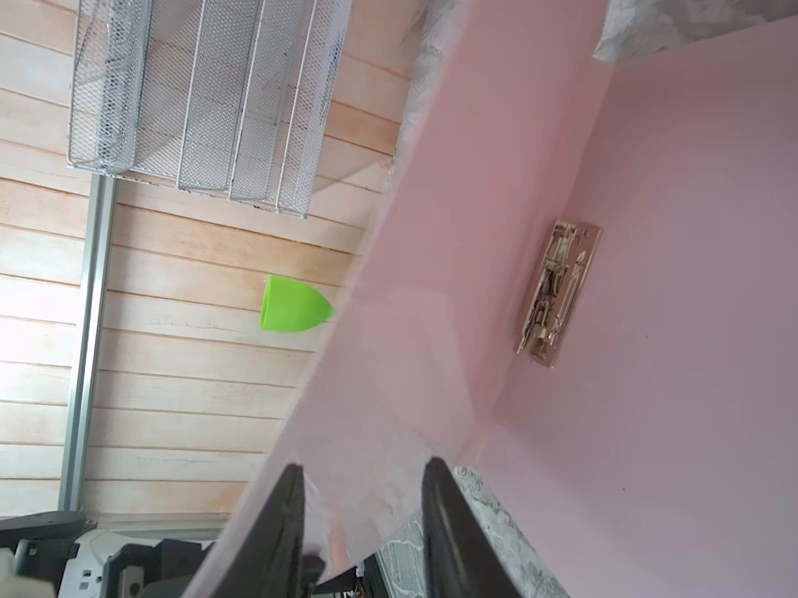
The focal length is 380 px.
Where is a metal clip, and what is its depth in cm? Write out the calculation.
Location: (573, 238)
Edge pixels: (530, 356), (579, 223)
Size in the image = sqrt((579 - 530)**2 + (356 - 223)**2) = 142 px
Physical size ~ 9.7 cm
Depth = focal length * physical size / size in the image = 380 * 9.7 / 142 = 26.0 cm
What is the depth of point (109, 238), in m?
0.60
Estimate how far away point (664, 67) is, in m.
0.23
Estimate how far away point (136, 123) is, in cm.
55.6
